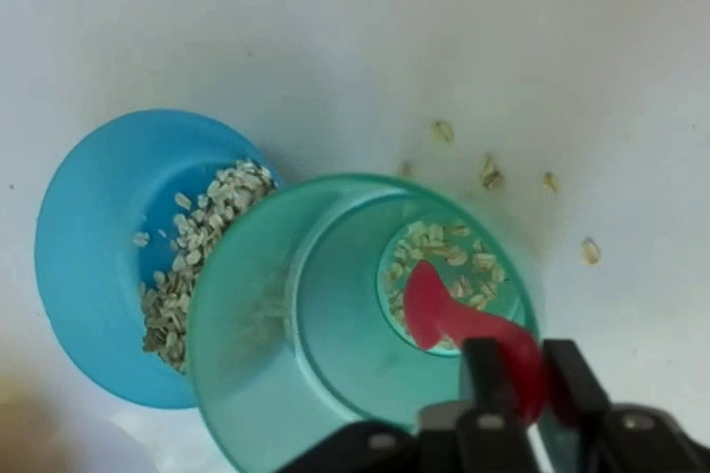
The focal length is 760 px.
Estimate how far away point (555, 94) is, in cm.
30.2
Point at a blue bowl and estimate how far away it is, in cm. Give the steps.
Position in the image: (152, 155)
Edge pixels: (94, 381), (179, 110)
Size in the image = √((179 - 94)² + (381 - 110)²) = 284 px
True size ≈ 11.7 cm
Depth = focal length · true size / size in the image = 760 · 11.7 / 284 = 31.3 cm
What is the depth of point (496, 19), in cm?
30.5
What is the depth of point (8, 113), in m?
0.372
